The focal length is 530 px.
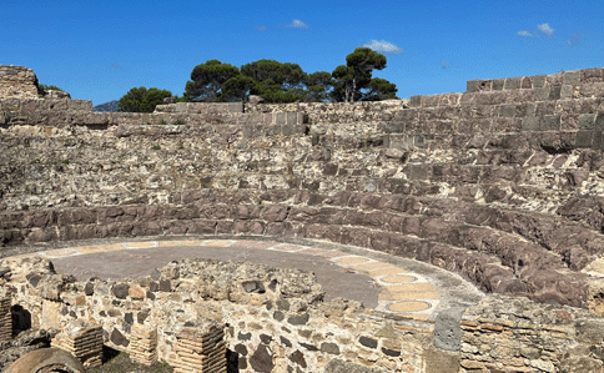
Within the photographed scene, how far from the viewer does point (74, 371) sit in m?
6.25

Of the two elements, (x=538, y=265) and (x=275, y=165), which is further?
(x=275, y=165)

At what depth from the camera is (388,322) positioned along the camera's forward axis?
5563 mm

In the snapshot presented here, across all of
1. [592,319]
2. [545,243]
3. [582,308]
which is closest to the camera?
[592,319]

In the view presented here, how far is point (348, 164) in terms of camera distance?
14.1 m

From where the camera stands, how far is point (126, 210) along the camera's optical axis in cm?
1368

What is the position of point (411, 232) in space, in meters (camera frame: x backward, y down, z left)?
(-11.36, 0.97, -2.30)

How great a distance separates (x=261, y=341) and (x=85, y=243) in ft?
25.3

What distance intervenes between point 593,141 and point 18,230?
500 inches

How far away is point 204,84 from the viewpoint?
146 feet

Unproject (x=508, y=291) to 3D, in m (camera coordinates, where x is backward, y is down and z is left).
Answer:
(-7.65, 1.47, -2.90)

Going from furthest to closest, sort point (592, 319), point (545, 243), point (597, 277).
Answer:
point (545, 243)
point (597, 277)
point (592, 319)

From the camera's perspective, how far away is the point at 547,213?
9864mm

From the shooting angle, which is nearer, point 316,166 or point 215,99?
point 316,166

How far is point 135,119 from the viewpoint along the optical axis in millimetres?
15539

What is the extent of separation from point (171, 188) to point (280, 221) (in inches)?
132

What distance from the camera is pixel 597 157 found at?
10.2 meters

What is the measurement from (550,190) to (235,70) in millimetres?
36542

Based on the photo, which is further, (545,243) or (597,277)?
(545,243)

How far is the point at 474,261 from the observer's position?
30.3 ft

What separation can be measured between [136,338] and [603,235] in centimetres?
679

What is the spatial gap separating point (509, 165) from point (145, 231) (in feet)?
29.0

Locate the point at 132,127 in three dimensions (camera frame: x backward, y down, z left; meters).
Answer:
(-15.31, -1.74, 5.01)
